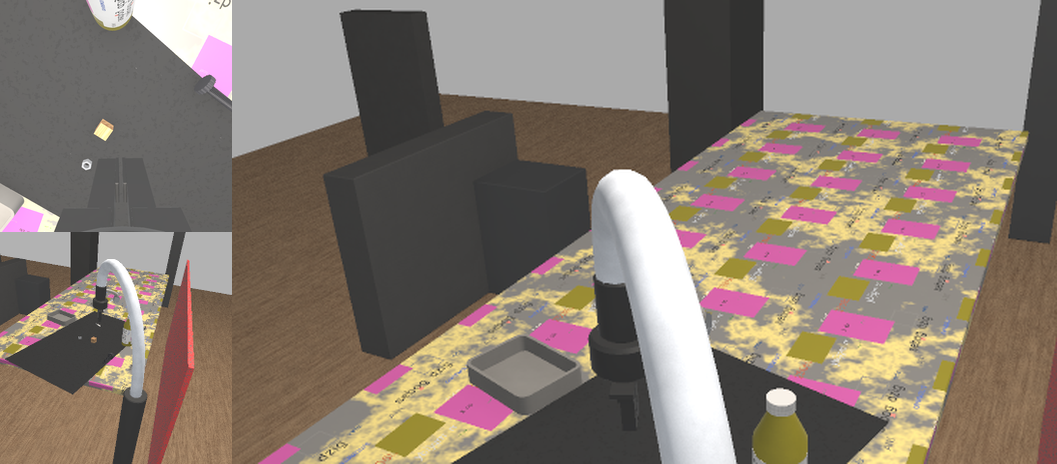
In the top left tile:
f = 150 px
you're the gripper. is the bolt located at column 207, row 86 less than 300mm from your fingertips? yep
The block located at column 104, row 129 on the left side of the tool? yep
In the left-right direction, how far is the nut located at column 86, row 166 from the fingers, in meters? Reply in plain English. To be in line with the nut located at column 86, row 166, the fingertips should slide 0.058m to the left.
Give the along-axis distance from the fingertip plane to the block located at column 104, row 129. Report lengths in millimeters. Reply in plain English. Projected onto the approach axis, the distance from the fingertips to the block located at column 104, row 129 comes to 113mm.
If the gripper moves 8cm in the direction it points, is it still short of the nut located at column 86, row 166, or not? yep
